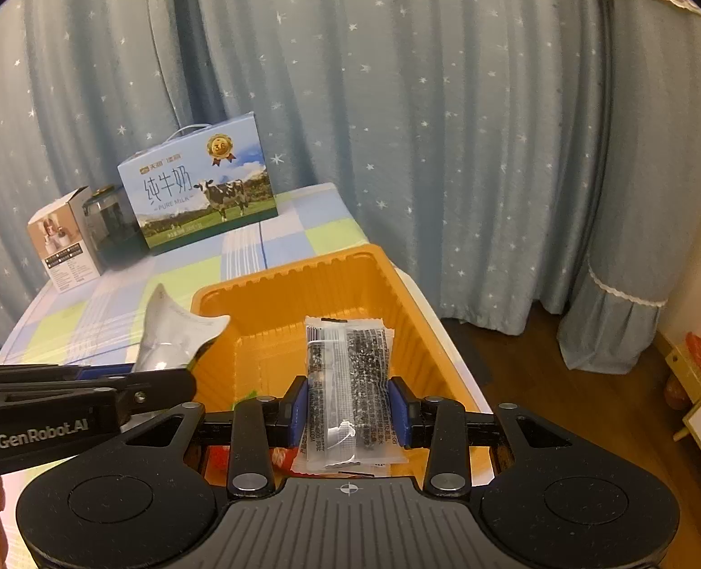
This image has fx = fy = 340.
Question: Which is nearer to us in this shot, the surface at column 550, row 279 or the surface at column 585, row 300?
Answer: The surface at column 585, row 300.

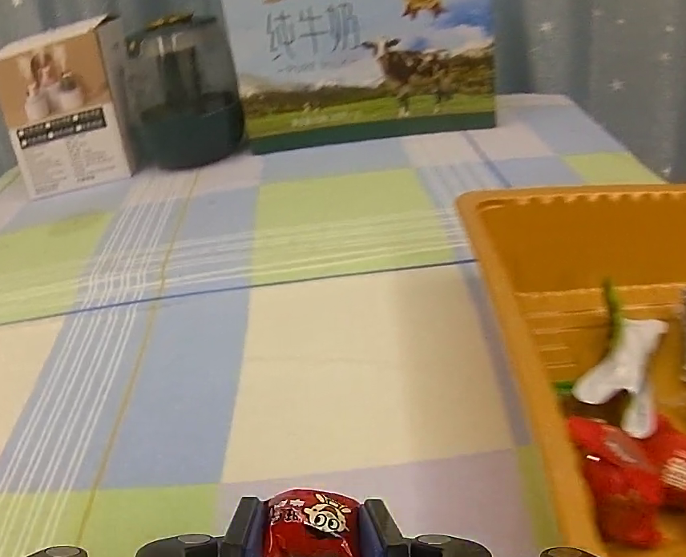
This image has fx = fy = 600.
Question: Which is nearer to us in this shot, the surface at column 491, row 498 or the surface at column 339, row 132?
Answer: The surface at column 491, row 498.

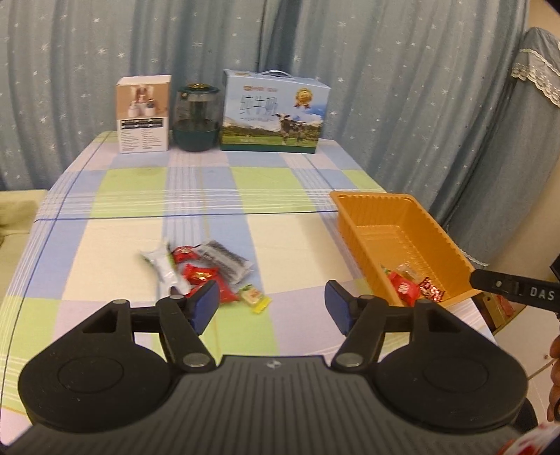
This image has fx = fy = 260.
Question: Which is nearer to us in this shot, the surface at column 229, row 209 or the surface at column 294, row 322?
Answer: The surface at column 294, row 322.

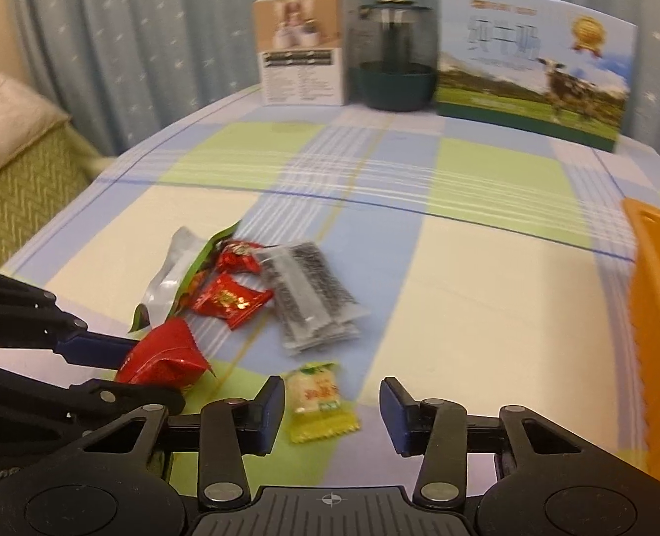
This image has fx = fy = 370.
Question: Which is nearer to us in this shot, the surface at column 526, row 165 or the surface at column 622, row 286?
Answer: The surface at column 622, row 286.

